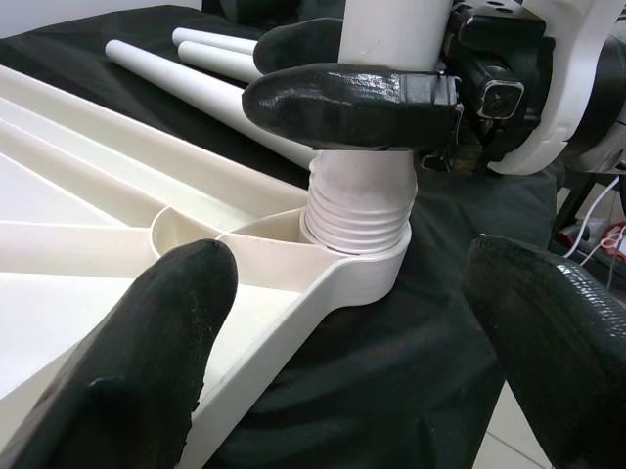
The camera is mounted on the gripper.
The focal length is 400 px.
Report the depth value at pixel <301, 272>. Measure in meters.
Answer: Approximately 0.182 m
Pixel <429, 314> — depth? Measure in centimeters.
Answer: Approximately 19.3 cm
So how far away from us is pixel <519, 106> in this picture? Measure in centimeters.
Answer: Approximately 12.9 cm
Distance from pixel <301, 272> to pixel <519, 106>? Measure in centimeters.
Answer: Approximately 10.9 cm
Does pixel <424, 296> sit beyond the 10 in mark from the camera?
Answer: No
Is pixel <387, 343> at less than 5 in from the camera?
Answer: No
